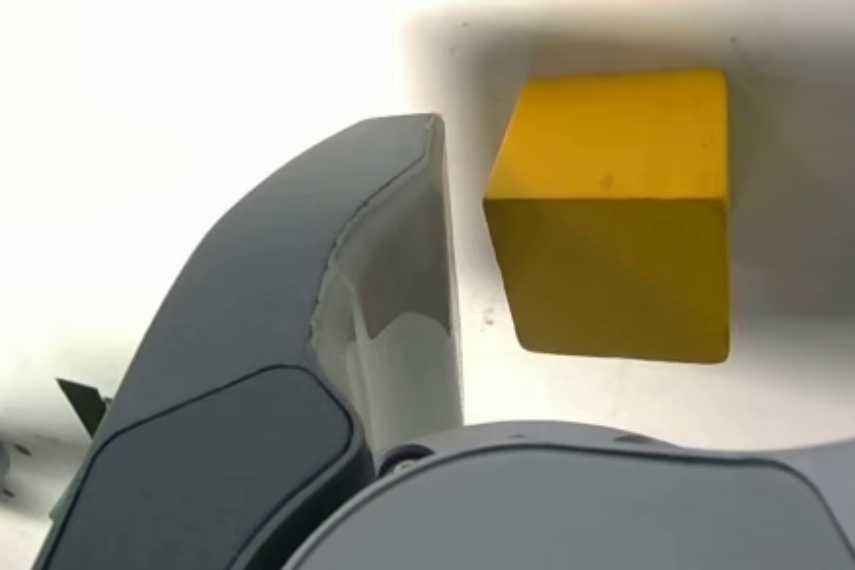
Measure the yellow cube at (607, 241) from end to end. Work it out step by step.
Real size ~ 5.5 cm
Endpoints: (607, 75), (607, 356)
Size in the image = 356 - 75 = 281 px
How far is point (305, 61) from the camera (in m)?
0.174
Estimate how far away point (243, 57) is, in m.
0.178
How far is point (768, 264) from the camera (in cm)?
17.3
